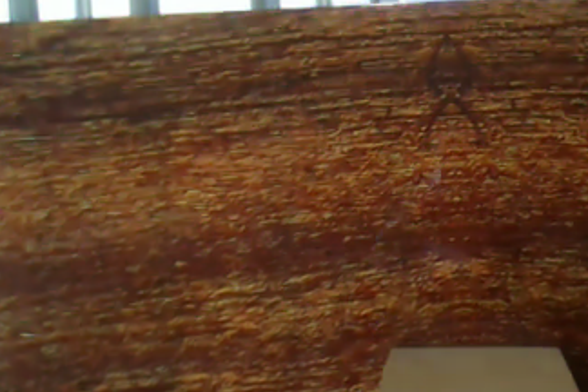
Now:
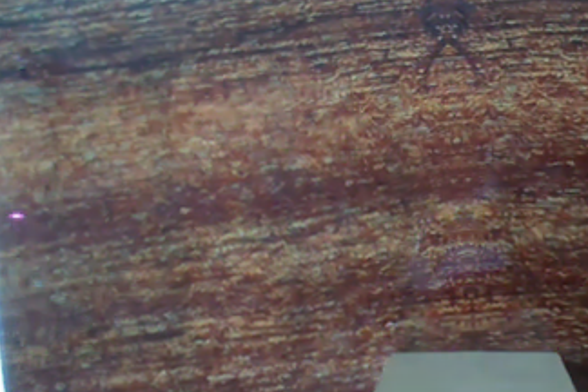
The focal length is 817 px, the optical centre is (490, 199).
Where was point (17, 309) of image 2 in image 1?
[5, 361]
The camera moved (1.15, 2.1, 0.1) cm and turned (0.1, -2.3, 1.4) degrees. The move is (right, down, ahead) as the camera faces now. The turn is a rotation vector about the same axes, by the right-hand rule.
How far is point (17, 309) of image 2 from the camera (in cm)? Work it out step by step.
Match in image 1: (5, 361)
Lens distortion: small
Without the rotation = (5, 361) rotated by (-0.1, 2.3, -1.4) degrees = (52, 370)
Disparity in y = 370 − 309 = 61 px
Pixels from centre = 370 − 199 = 171 px
Depth = (focal length × move down − pixels from centre × move ahead) ÷ disparity = (817 × 2.1 − 171 × 0.1) ÷ 61 = (1715.7 − 17.1) ÷ 61 = 1698.6 ÷ 61 = 27.8 cm
